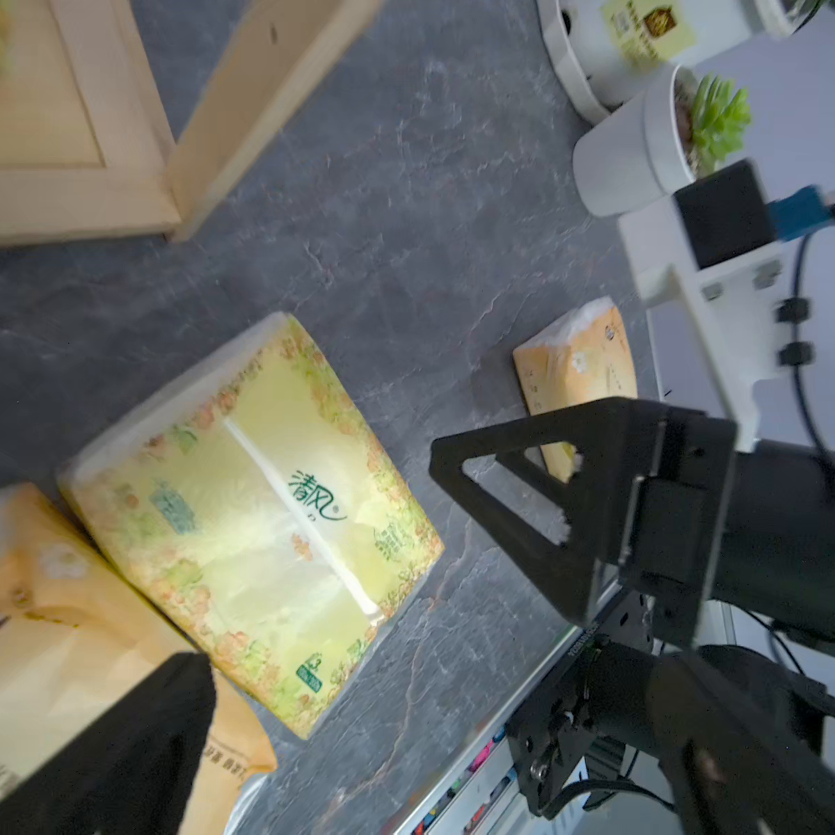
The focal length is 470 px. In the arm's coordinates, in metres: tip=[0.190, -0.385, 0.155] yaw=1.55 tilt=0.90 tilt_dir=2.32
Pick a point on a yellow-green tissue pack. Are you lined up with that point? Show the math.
Yellow-green tissue pack: pixel (243, 499)
Going straight down, the gripper lands at: (245, 590)
Error right in the picture ≈ -0.001 m
Error up in the picture ≈ 0.029 m
Picture right, in the arm's axes = (cos(yaw), sin(yaw)) = (cos(1.55), sin(1.55)) = (0.021, 1.000)
Picture up, in the arm's axes = (-sin(yaw), cos(yaw)) = (-1.000, 0.021)
Move = error right × picture right + error up × picture up = -0.001 × (0.021, 1.000) + 0.029 × (-1.000, 0.021) = (-0.029, 0.000) m
Target = tip + move = (0.190, -0.385) + (-0.029, 0.000) = (0.161, -0.385) m
Distance to move = √((-0.029)² + 0.000²) = 0.029 m
Lined up (within 0.02 m)? 0.029 ≥ 0.02, so no
